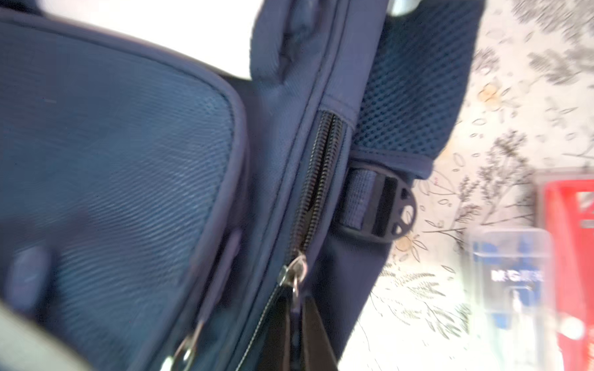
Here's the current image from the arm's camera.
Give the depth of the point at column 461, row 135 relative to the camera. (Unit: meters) 0.153 m
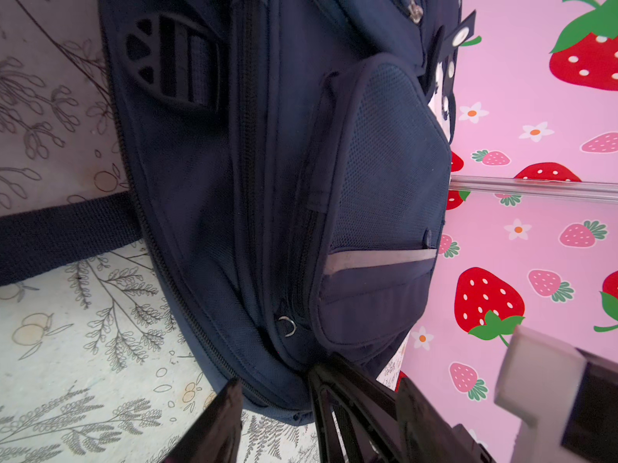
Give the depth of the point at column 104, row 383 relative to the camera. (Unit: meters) 0.141 m
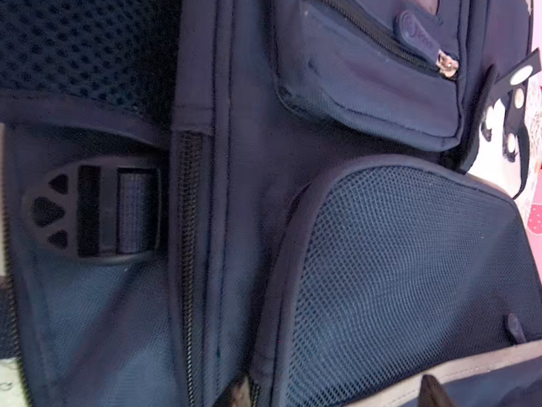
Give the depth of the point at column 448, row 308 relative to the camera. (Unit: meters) 0.169 m
